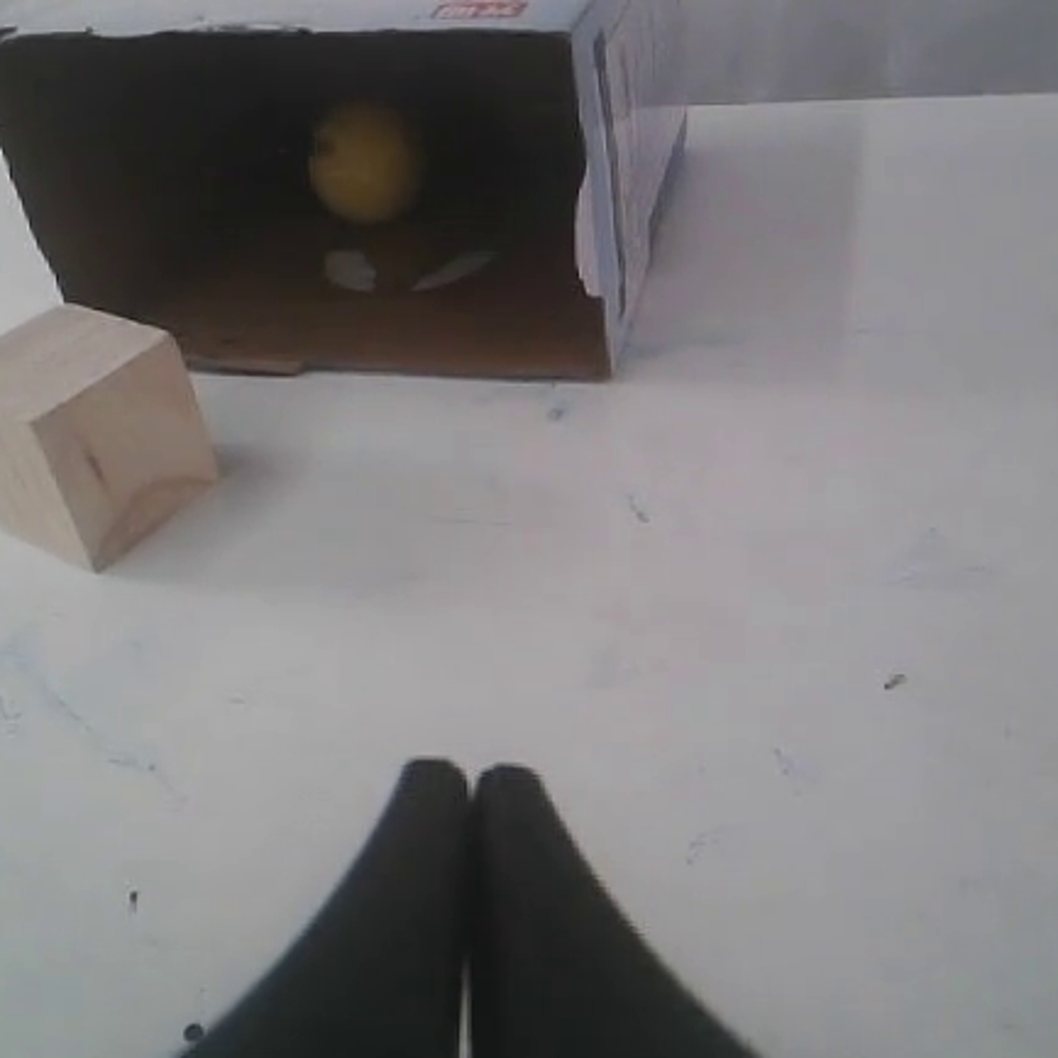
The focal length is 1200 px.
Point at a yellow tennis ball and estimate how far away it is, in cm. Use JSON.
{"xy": [367, 157], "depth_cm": 57.0}
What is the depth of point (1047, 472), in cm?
38.7
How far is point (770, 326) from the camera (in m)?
0.48
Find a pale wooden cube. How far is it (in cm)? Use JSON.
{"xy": [74, 426], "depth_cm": 38.7}
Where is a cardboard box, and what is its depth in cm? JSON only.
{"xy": [150, 123], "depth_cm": 54.3}
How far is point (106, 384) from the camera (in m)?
0.39
